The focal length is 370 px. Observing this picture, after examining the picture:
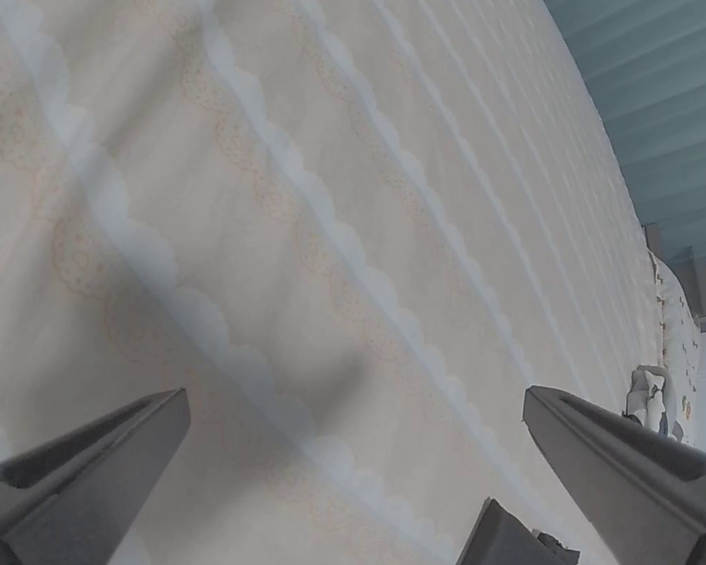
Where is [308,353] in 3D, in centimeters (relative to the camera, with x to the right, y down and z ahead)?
(-1.9, 3.0, 15.5)

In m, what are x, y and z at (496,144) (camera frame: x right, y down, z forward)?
(0.135, -0.125, 0.310)

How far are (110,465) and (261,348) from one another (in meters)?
0.081

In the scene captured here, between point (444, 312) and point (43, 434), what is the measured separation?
7.90 inches

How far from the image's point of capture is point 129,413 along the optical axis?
0.250 feet

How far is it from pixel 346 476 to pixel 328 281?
0.294 feet

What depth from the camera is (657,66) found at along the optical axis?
924 millimetres

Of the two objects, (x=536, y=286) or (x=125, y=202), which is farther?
(x=536, y=286)

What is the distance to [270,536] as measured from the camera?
0.436 feet

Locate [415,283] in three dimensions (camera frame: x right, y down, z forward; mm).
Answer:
(35, 1, 207)

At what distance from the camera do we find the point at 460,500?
216mm

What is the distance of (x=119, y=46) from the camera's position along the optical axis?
10.5 centimetres

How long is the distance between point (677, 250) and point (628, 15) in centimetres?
107.0

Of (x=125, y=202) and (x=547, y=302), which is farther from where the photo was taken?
(x=547, y=302)

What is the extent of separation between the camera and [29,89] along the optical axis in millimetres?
85

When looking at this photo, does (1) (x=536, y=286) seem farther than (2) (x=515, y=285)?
Yes

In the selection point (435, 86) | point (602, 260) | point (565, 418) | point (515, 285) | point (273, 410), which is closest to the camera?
point (565, 418)

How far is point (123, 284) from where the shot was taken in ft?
0.356

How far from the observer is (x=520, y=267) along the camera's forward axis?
1.000ft

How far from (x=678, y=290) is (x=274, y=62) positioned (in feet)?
4.874

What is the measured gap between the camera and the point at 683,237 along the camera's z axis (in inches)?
51.10

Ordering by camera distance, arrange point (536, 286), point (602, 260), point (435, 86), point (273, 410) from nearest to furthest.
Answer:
point (273, 410) → point (435, 86) → point (536, 286) → point (602, 260)

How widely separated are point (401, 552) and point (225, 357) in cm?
14.8
